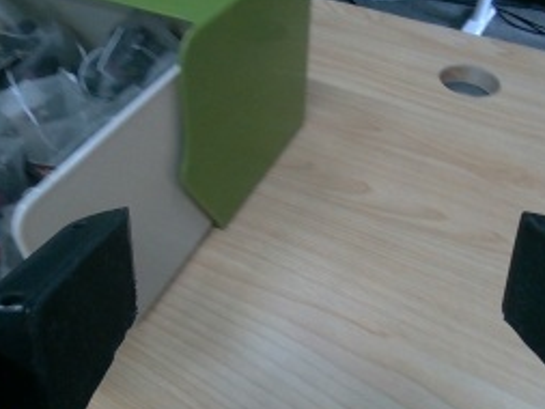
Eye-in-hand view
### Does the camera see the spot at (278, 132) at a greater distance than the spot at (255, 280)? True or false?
True.

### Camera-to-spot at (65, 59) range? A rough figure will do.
Around 24 cm.

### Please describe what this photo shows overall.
A wood-grain tabletop fills most of the view, with a round hole near its far edge. On the left stands an open container with a pale side and a coloured end panel, filled with items in clear plastic bags. Two dark gripper fingers reach in from the left and right edges.

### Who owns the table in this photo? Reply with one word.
Unknown

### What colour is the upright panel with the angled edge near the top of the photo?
Olive green.

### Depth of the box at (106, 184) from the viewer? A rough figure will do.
Around 17 cm.

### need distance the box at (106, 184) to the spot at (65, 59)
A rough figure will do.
Around 10 cm.

